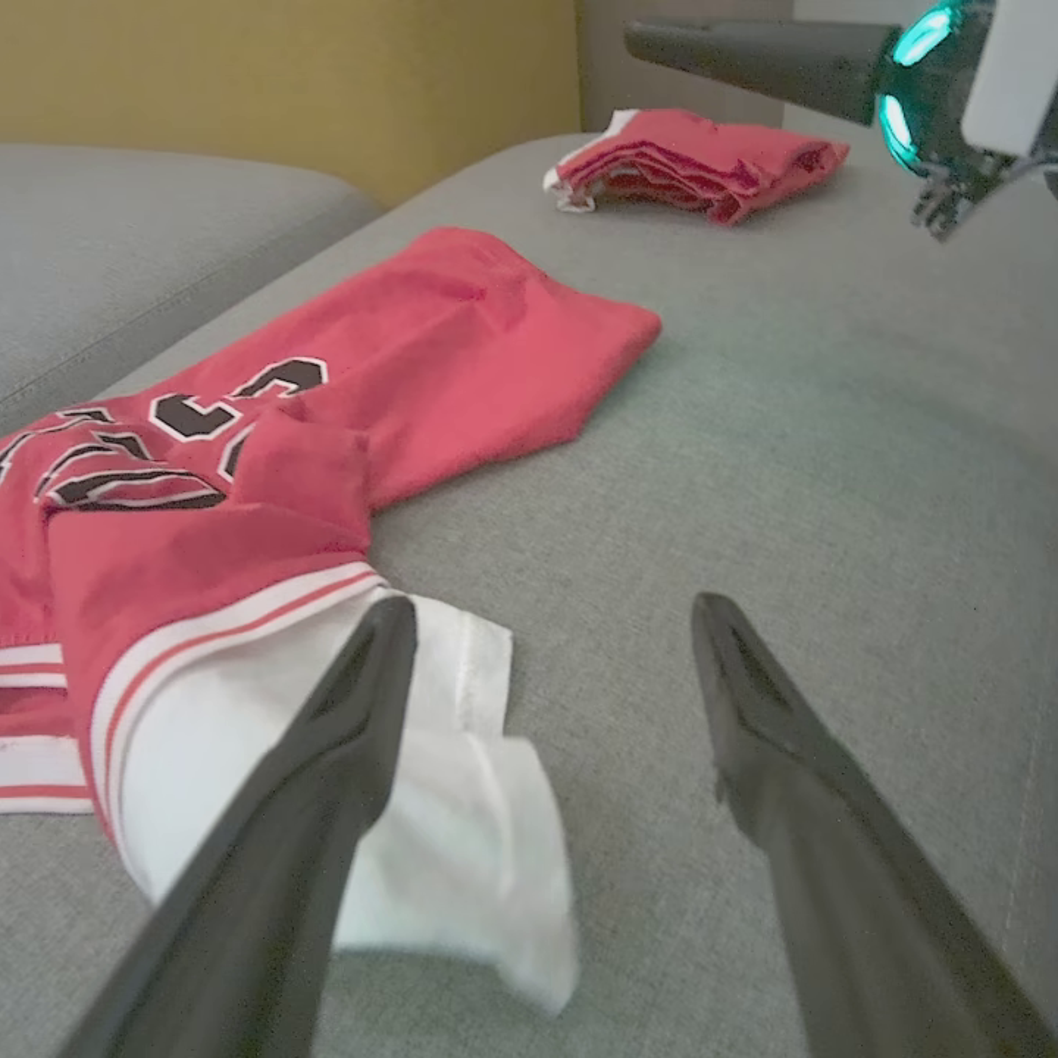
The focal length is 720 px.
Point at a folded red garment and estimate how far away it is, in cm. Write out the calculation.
Pixel: (697, 153)
Edges: (565, 155), (827, 178)
Span in pixels = sqrt((827 - 565)**2 + (178 - 155)**2) = 263 px
Physical span ~ 17.1 cm
Distance from the camera = focal length * physical span / span in pixels = 720 * 17.1 / 263 = 46.8 cm
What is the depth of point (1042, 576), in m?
0.252
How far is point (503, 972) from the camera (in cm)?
16.3
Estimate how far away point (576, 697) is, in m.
0.221
